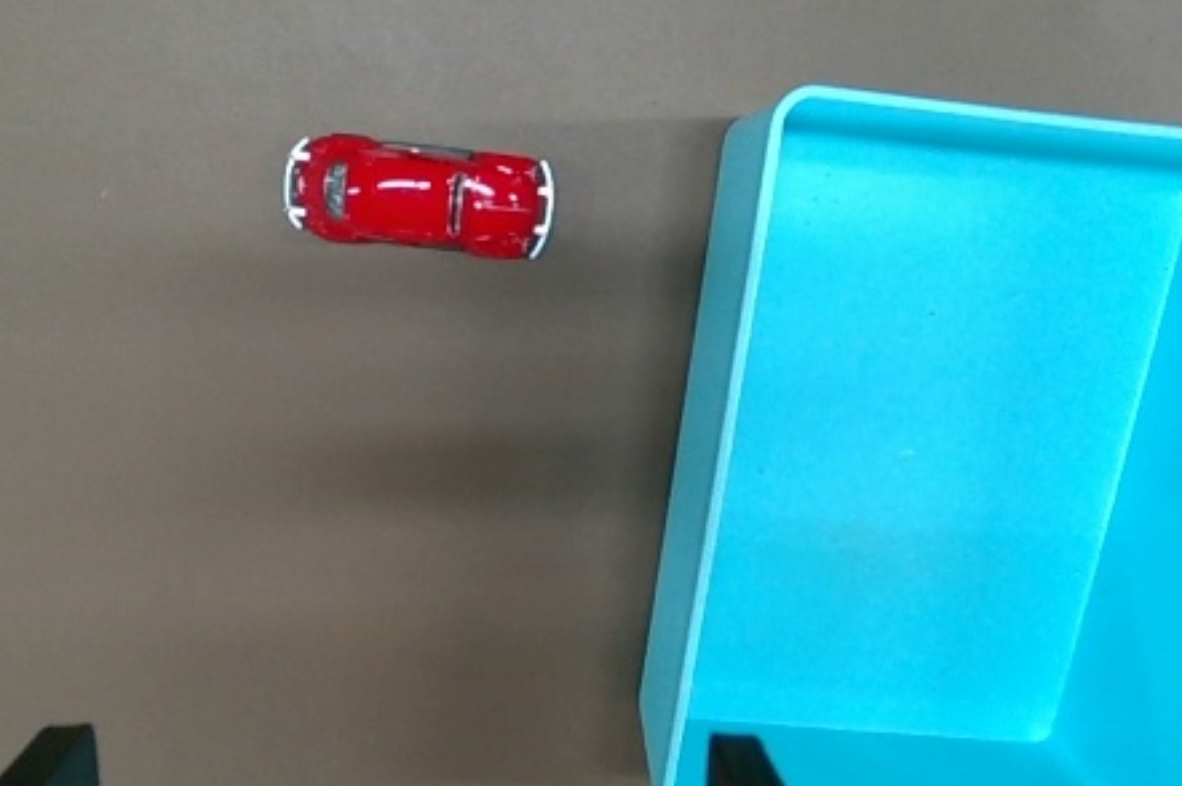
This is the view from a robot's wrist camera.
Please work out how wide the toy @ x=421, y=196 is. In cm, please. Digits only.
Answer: 4.2
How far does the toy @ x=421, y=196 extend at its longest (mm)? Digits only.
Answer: 118
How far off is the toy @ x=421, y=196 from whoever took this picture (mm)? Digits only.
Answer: 434
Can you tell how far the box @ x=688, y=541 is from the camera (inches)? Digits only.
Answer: 17.1
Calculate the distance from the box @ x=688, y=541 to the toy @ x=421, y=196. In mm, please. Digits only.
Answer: 183
